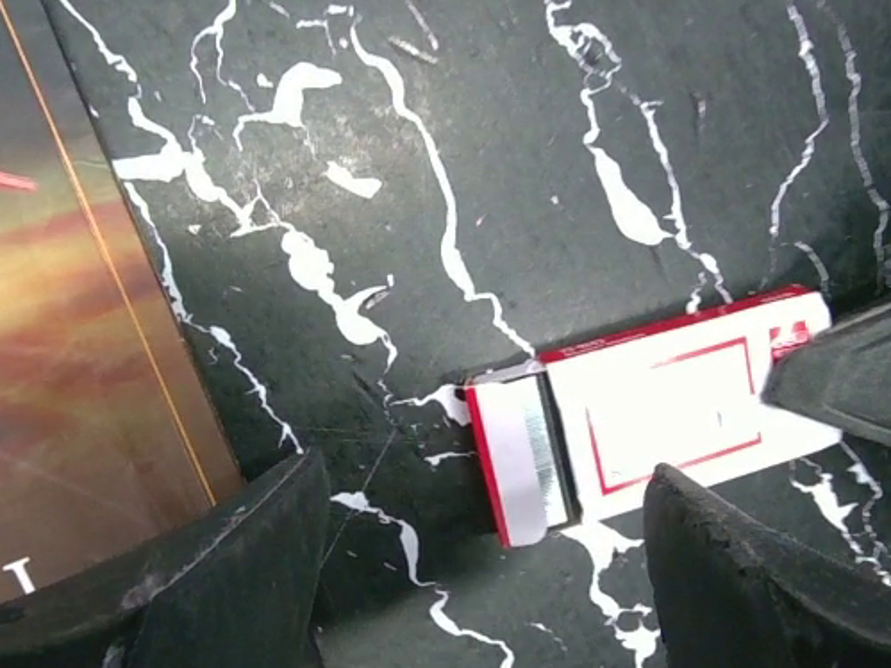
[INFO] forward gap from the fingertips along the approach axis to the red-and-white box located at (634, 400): 27 mm
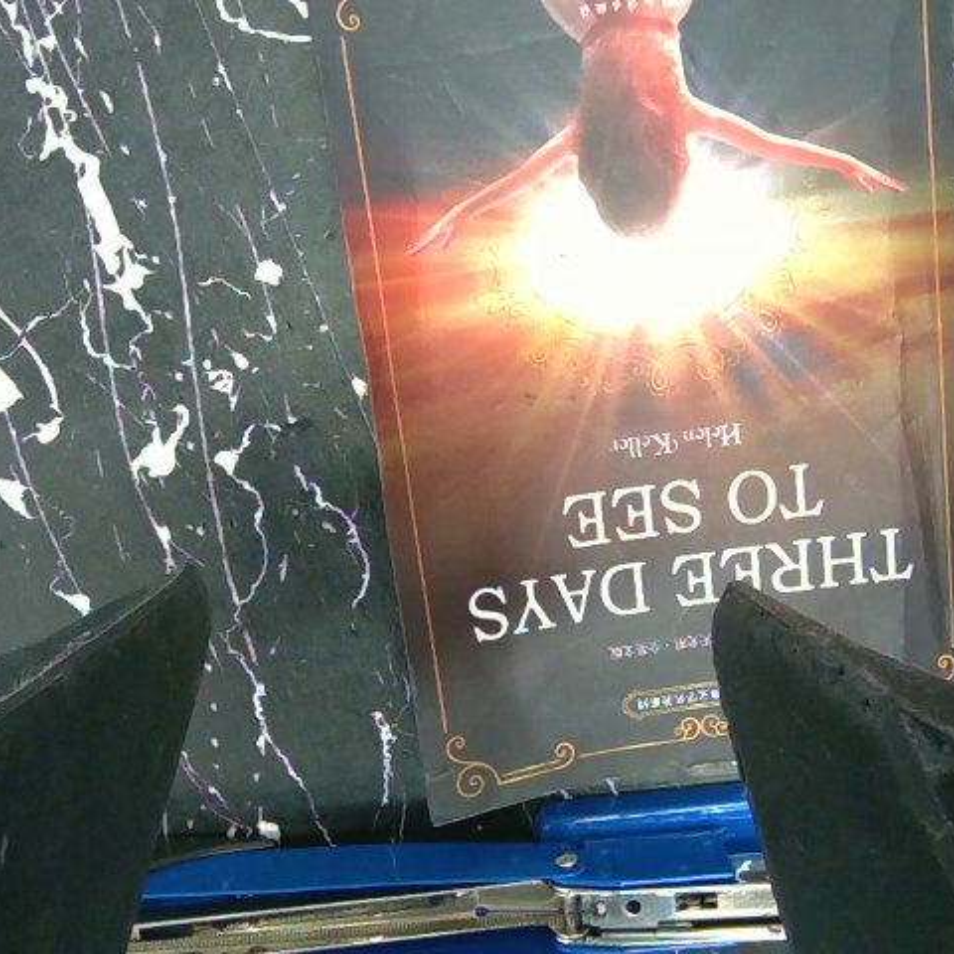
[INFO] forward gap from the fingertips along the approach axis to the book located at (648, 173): 100 mm
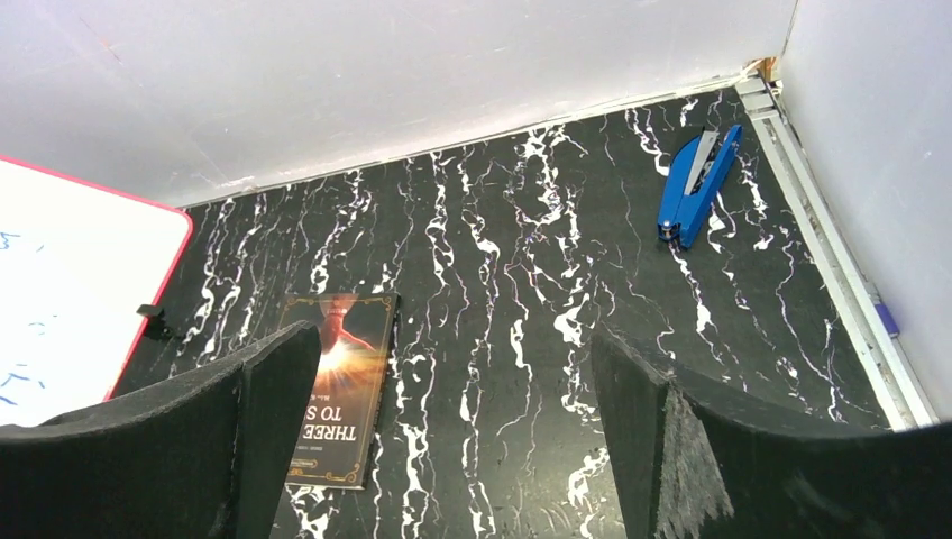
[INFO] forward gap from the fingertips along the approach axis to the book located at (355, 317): 237 mm
